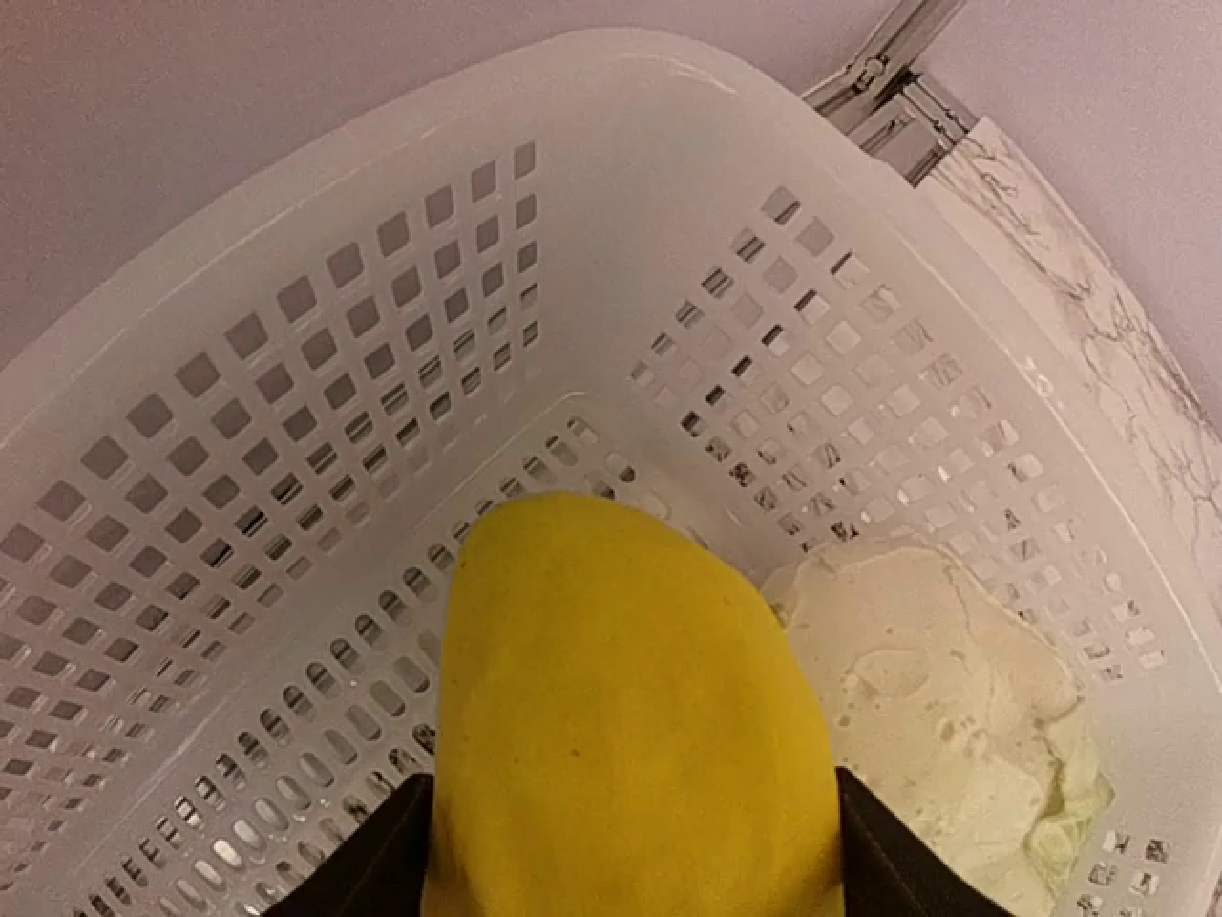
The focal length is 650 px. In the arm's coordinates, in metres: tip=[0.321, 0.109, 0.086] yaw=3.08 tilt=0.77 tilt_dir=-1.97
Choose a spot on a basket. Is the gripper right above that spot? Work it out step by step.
Basket: pixel (596, 266)
Where the gripper would land: (628, 806)
Gap right in the picture: about 0.004 m
Gap up in the picture: about 0.119 m
Picture right, in the arm's axes = (cos(yaw), sin(yaw)) = (cos(3.08), sin(3.08)) = (-0.998, 0.062)
Picture up, in the arm's axes = (-sin(yaw), cos(yaw)) = (-0.062, -0.998)
Move = gap right * picture right + gap up * picture up = 0.004 * (-0.998, 0.062) + 0.119 * (-0.062, -0.998) = (-0.011, -0.119) m
New position = tip + move = (0.321, 0.109) + (-0.011, -0.119) = (0.310, -0.010) m
Distance to move = sqrt((-0.011)^2 + (-0.119)^2) = 0.120 m
Lined up (within 0.02 m)? 0.120 >= 0.02, so no
